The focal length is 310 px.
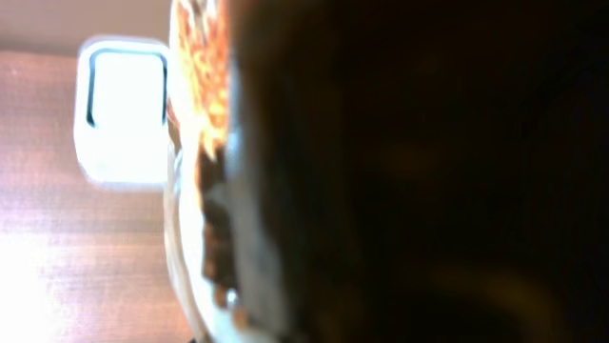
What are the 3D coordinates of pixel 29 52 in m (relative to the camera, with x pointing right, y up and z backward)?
(-0.341, 0.147, -0.383)

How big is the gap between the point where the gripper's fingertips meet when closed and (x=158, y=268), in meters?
0.260

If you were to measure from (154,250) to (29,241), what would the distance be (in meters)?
0.111

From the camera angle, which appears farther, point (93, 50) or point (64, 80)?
point (64, 80)

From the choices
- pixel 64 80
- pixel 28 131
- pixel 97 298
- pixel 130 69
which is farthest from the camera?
pixel 64 80

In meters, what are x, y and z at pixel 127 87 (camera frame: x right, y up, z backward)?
(-0.172, 0.082, -0.304)

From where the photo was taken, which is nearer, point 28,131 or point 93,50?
point 93,50

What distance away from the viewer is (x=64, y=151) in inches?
13.41

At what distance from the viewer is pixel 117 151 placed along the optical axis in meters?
0.290

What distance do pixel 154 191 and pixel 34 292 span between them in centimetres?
13.1

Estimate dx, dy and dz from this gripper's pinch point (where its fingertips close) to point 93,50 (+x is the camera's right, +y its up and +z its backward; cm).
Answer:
(-21.6, 15.9, -22.3)

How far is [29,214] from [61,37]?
0.215 m

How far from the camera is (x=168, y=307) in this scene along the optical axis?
289 millimetres

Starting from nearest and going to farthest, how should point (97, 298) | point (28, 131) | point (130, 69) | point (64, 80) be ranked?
1. point (97, 298)
2. point (130, 69)
3. point (28, 131)
4. point (64, 80)

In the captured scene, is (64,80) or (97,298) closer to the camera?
(97,298)

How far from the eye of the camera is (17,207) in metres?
0.302

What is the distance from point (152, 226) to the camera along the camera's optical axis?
0.323m

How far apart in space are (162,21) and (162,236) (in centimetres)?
24.6

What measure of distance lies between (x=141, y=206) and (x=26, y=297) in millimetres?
118

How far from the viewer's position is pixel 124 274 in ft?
0.964

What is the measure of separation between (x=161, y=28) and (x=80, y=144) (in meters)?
0.170

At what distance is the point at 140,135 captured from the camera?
0.298 m

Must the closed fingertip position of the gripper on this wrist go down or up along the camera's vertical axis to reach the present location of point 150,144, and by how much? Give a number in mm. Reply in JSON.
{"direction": "up", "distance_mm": 60}

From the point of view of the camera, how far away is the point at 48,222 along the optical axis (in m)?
0.301

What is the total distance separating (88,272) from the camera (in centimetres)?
28.8

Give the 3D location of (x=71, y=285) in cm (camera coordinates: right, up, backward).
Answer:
(-21.0, -10.5, -27.9)
